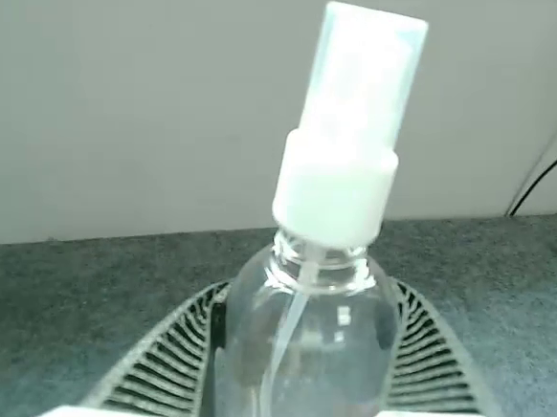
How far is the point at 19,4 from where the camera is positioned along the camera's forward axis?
24.6cm

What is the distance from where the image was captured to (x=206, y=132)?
0.314 meters

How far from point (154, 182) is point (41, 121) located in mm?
82

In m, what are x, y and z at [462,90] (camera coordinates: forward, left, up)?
(0.329, -0.143, 0.092)

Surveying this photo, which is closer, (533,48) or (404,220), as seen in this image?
(533,48)

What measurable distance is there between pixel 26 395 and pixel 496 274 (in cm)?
34.4

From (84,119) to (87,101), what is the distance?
1.3cm

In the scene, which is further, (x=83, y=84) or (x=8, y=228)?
(x=8, y=228)

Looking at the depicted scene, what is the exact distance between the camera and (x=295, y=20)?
27.7cm

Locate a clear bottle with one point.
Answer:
(307, 360)

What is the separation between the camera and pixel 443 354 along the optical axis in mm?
94

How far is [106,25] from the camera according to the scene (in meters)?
0.260

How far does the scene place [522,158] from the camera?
1.256 ft

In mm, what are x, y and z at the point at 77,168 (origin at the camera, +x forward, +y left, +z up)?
(315, 143, 28)

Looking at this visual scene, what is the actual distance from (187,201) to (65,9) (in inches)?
6.01

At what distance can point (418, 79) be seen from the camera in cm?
31.8

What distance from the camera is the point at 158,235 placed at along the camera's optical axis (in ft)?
1.182

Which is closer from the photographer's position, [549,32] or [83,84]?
[83,84]
